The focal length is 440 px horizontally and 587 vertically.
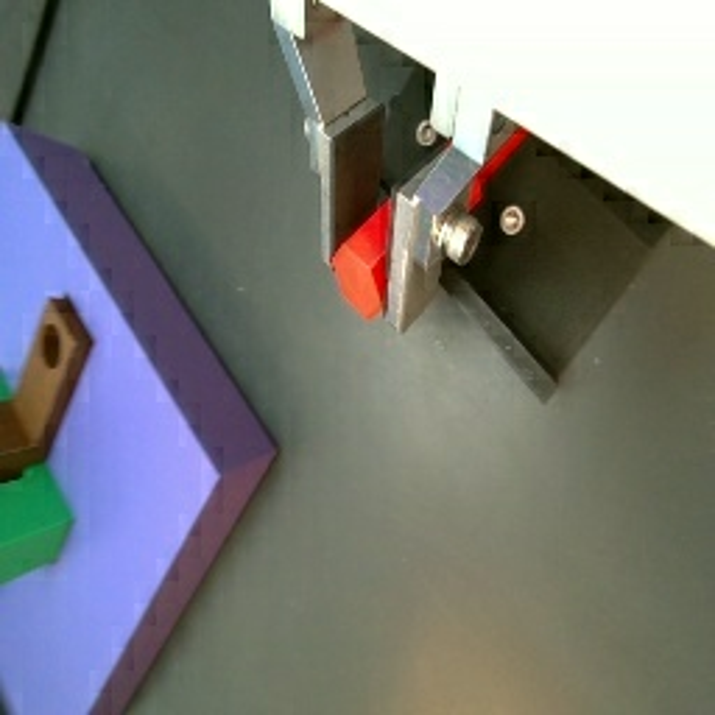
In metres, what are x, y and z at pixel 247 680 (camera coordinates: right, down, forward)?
(-0.065, 0.152, 0.275)

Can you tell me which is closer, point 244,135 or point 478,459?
point 478,459

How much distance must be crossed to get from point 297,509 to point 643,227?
198mm

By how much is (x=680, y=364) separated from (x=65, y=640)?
1.129 ft

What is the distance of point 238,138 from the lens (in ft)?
0.862

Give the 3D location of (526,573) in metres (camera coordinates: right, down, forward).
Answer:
(0.083, 0.075, 0.203)

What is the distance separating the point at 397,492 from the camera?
22.8 centimetres

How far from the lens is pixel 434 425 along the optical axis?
21.9cm

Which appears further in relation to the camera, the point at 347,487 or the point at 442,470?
the point at 347,487

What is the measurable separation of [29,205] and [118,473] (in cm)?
13.8

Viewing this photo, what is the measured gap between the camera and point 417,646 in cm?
22.6

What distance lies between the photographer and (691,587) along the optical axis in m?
0.176

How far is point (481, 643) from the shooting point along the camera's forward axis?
212mm

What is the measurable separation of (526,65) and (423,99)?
153 mm

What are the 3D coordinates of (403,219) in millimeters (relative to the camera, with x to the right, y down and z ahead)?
(15, -29, 122)

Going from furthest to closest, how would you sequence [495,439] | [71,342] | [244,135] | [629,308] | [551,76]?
[244,135] → [71,342] → [495,439] → [629,308] → [551,76]

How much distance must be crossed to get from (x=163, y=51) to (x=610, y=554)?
33.4 cm

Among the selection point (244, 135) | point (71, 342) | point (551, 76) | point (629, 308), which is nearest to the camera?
point (551, 76)

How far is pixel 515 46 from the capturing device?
6.7 centimetres

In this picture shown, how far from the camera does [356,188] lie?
14.9cm

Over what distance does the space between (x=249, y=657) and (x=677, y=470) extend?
0.243 m

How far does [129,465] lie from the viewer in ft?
0.770

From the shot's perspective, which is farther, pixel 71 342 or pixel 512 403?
pixel 71 342
